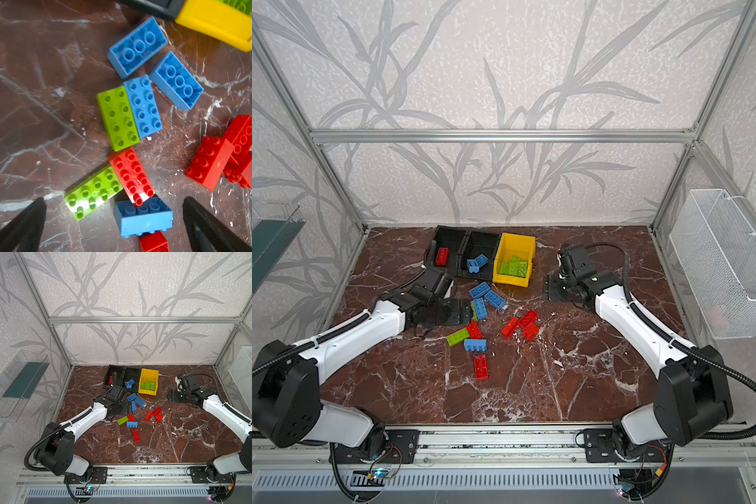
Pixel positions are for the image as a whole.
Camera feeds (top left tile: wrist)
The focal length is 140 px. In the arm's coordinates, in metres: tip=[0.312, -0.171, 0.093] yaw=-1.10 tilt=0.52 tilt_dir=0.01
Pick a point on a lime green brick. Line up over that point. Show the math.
Lime green brick: pixel (117, 119)
Spot straight below the gripper: (98, 169)
Error right in the image: about 0.020 m
Error up in the image: about 0.056 m
Image right, in the arm's axes = (cos(yaw), sin(yaw)) = (cos(-1.10), sin(-1.10)) = (0.454, -0.891)
Image up, in the arm's axes = (-sin(yaw), cos(yaw)) = (0.891, 0.454)
Move = error right * image right + error up * image up = 0.020 * (0.454, -0.891) + 0.056 * (0.891, 0.454) = (0.059, 0.008) m
New position = tip + move = (0.312, -0.171) + (0.059, 0.008) = (0.371, -0.163) m
Length of the move = sqrt(0.059^2 + 0.008^2) = 0.060 m
Lined up before the move (within 0.02 m)? 0.060 >= 0.02, so no
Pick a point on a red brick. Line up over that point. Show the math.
Red brick: pixel (132, 174)
Spot straight below the gripper: (98, 169)
Error right in the image: about 0.038 m
Error up in the image: about -0.005 m
Image right, in the arm's axes = (cos(yaw), sin(yaw)) = (cos(-1.10), sin(-1.10)) = (0.454, -0.891)
Image up, in the arm's axes = (-sin(yaw), cos(yaw)) = (0.891, 0.454)
Move = error right * image right + error up * image up = 0.038 * (0.454, -0.891) + (-0.005) * (0.891, 0.454) = (0.013, -0.036) m
New position = tip + move = (0.312, -0.171) + (0.013, -0.036) = (0.325, -0.207) m
Length of the move = sqrt(0.013^2 + (-0.036)^2) = 0.038 m
Lined up before the move (within 0.02 m)? 0.038 >= 0.02, so no
